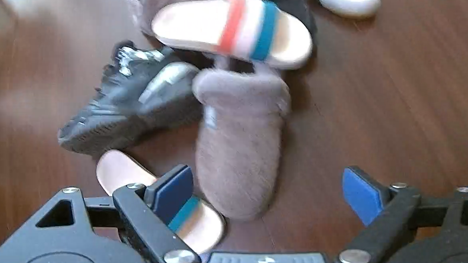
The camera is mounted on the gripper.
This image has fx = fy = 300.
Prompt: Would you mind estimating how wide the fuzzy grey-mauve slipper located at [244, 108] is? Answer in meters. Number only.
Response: 0.114

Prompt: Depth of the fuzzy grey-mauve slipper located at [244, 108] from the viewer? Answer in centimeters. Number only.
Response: 37.0

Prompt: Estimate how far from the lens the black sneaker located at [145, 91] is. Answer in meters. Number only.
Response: 0.406

